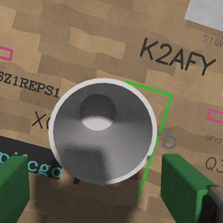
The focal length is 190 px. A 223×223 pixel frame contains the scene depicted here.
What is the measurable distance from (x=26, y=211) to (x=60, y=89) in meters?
0.17

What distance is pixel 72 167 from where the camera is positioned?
13.4 cm

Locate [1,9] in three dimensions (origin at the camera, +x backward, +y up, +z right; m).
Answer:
(-0.214, 0.117, -0.125)

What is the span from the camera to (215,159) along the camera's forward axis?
0.26 m

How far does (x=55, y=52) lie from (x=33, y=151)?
124 mm

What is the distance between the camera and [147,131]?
5.59 inches

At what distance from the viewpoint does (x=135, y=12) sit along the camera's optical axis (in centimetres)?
23.0

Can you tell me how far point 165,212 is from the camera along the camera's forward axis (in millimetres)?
266

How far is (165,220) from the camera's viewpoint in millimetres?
267

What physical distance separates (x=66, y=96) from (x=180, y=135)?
179mm

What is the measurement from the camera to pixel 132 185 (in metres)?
0.26

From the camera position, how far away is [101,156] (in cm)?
16.9

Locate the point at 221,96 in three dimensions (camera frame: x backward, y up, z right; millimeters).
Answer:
(-254, 19, 136)

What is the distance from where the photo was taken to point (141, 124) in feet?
0.50

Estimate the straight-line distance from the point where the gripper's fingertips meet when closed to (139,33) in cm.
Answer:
18.5

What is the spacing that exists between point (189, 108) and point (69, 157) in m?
0.17

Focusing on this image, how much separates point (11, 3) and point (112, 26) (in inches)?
4.66

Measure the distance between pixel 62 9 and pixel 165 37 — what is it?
12.5 cm

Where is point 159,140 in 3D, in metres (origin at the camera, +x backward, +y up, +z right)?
(-0.253, -0.038, 0.061)
